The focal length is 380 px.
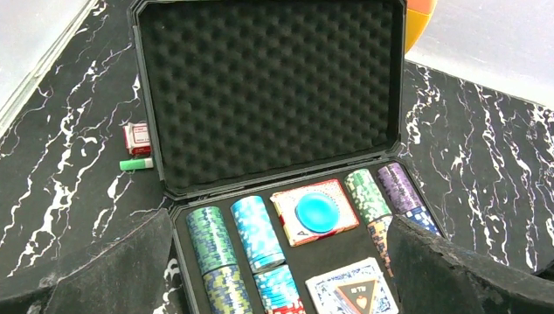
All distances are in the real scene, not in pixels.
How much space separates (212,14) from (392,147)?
11.68 inches

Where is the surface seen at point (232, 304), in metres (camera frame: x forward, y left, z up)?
(0.361, 0.043, -0.144)

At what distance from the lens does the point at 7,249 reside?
15.80 inches

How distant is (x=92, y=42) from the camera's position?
57.8 cm

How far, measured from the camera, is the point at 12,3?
0.481m

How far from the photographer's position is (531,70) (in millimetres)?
743

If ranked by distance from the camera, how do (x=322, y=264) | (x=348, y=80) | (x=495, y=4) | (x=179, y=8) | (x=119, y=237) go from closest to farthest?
(x=119, y=237), (x=179, y=8), (x=322, y=264), (x=348, y=80), (x=495, y=4)

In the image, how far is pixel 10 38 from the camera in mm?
490

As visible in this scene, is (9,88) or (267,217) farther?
(9,88)

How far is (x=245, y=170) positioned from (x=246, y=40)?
0.151m

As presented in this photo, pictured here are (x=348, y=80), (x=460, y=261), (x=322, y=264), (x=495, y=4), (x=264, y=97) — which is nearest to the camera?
(x=460, y=261)

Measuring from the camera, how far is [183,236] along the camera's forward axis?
40.2 cm

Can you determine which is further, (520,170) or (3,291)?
(520,170)

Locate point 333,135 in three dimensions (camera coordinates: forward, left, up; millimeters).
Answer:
(509, -76, 29)

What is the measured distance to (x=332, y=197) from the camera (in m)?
0.462

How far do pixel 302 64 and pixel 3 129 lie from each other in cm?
38.0

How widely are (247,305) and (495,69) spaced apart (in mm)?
684

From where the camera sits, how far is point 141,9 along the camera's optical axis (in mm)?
364

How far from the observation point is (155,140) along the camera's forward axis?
0.399 m

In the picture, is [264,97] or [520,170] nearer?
[264,97]

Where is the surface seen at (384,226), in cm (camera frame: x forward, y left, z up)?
(44.7, -13.0, -8.4)

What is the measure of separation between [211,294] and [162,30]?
0.885ft

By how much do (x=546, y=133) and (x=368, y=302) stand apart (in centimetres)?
57.8
